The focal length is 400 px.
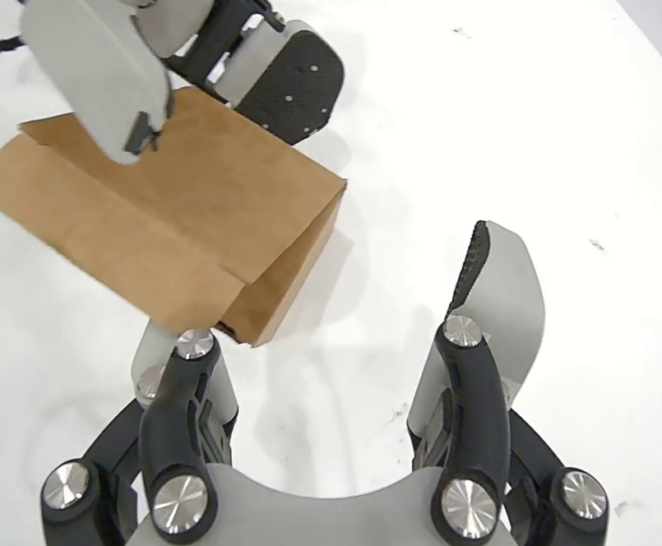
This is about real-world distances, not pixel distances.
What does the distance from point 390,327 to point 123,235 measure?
6.36 inches

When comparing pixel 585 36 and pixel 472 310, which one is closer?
pixel 472 310

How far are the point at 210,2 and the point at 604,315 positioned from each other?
0.279m

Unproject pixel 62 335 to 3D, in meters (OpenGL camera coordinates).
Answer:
(-0.154, -0.036, -0.230)

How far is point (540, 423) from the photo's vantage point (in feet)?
0.775

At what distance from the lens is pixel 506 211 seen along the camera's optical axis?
0.823ft

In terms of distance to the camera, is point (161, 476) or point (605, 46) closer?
point (161, 476)

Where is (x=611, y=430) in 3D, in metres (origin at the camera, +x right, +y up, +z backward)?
(0.170, -0.098, -0.237)

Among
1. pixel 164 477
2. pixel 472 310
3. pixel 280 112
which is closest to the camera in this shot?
pixel 164 477

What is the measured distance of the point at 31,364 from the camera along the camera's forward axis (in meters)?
0.228

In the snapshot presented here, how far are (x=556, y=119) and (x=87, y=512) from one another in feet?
1.025

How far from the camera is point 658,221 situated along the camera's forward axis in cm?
25.5

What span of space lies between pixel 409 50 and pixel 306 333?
205 mm

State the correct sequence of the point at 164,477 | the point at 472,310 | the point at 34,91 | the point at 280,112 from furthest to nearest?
the point at 34,91 → the point at 280,112 → the point at 472,310 → the point at 164,477

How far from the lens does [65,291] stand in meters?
0.233

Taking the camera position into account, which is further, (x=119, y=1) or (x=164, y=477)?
(x=119, y=1)

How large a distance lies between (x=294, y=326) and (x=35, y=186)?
0.149 metres

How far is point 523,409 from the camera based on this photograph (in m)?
0.237

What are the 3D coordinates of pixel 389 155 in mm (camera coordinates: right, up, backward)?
(35, 75, -251)

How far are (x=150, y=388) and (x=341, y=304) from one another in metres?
0.158

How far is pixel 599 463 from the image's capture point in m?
0.235

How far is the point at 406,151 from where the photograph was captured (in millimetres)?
252

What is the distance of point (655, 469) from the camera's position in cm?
23.5
